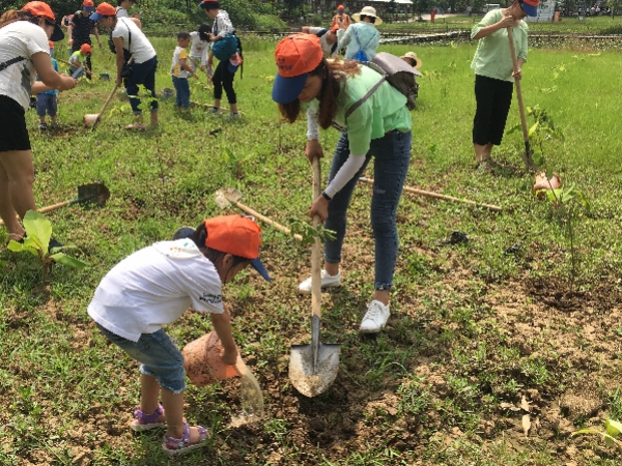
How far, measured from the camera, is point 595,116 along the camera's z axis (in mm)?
7734

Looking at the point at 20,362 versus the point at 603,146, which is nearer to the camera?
the point at 20,362

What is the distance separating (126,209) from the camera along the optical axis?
473cm

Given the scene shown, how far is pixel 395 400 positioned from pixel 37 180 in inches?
167

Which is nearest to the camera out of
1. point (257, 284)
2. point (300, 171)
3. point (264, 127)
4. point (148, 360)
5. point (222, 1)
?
point (148, 360)

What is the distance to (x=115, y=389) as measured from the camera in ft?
9.02

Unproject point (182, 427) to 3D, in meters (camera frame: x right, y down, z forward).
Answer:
(-0.58, 0.88, 2.43)

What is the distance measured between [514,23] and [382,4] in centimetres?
5749

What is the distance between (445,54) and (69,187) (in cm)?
1396

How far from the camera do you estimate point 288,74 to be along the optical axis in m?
2.46

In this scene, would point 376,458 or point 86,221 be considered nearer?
point 376,458

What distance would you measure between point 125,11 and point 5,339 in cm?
676

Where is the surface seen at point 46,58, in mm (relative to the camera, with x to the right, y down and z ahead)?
(-1771, -1168, 3463)

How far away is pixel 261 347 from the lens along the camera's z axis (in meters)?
3.14

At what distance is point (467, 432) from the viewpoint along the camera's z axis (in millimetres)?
2634

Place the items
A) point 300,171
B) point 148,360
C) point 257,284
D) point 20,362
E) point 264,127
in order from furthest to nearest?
point 264,127 > point 300,171 > point 257,284 > point 20,362 > point 148,360

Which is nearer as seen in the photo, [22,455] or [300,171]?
[22,455]

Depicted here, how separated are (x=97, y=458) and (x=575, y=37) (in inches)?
1069

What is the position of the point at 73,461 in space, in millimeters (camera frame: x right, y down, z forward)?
(-1045, 1002, 2340)

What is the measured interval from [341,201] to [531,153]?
3.53 meters

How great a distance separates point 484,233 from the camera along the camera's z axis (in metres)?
4.58

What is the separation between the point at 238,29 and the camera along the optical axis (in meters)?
26.9

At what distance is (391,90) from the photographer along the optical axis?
2.96 meters
